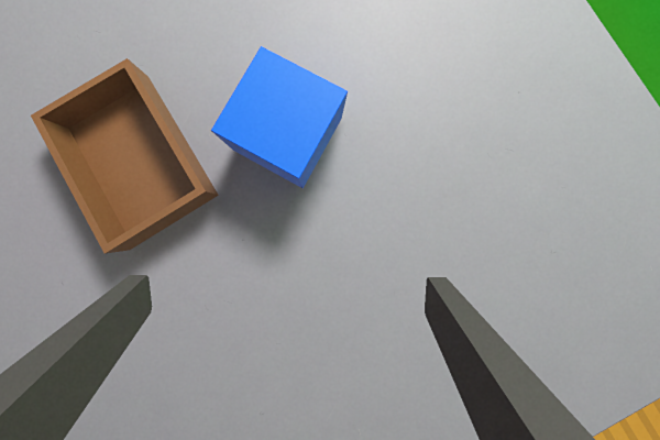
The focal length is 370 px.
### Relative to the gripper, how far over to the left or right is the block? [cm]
1.2 cm left

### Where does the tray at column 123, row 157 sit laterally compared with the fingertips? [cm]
13.0 cm left

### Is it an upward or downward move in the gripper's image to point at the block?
Up

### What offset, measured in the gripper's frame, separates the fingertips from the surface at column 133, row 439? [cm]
11.1 cm left, 16.3 cm down and 9.3 cm forward

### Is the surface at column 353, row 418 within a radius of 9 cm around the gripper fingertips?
No

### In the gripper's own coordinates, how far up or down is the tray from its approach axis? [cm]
1.5 cm up

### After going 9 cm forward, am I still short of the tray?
Yes

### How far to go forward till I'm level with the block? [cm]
10.9 cm

